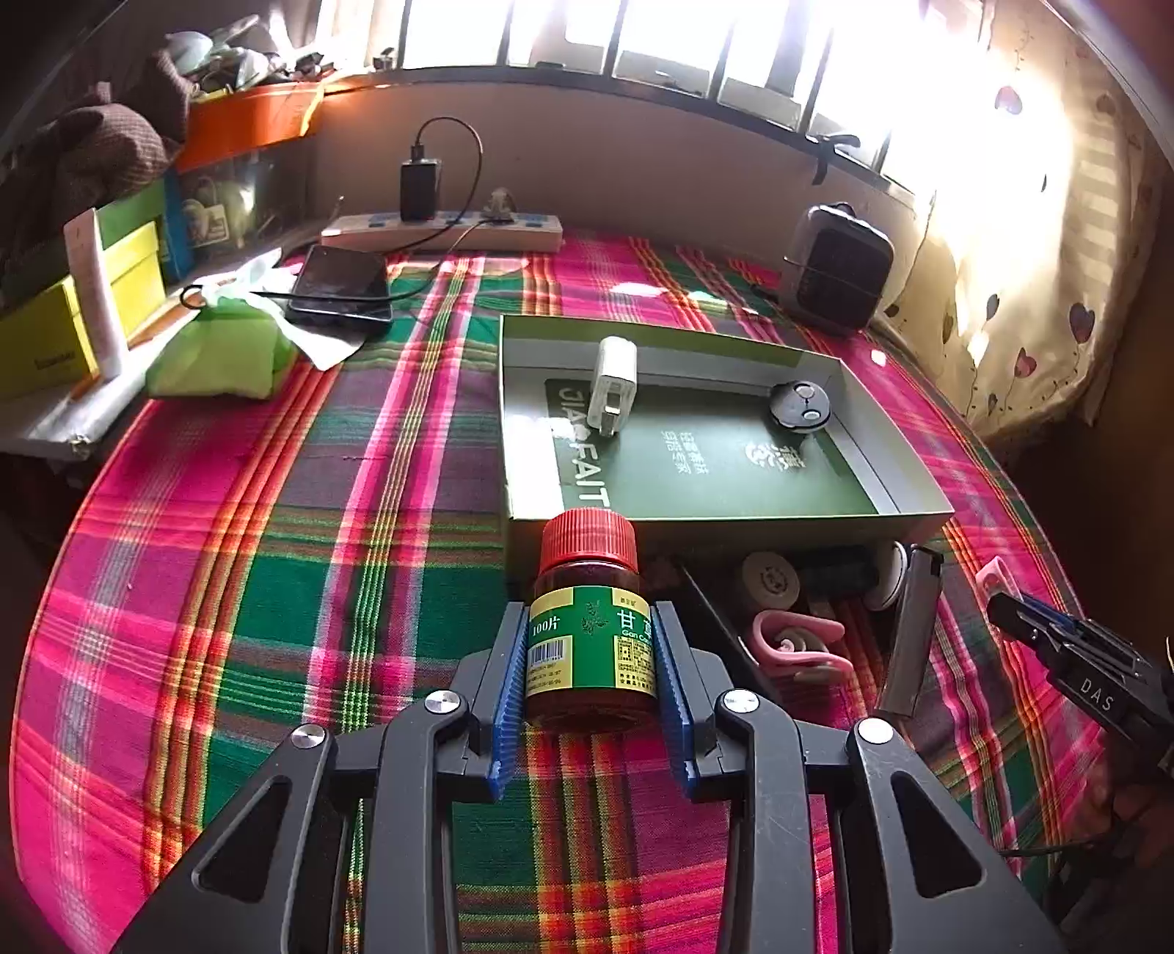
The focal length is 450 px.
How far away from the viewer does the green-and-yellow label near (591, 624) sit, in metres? Approximately 0.099 m.
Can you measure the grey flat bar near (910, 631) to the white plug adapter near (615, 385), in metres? ~0.177 m
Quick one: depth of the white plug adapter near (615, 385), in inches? About 8.3 in from the camera.
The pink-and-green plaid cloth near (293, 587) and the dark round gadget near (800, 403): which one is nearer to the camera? Should be the pink-and-green plaid cloth.
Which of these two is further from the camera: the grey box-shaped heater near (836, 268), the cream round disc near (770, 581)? That would be the grey box-shaped heater.
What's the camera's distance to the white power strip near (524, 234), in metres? Somewhere near 0.397 m.
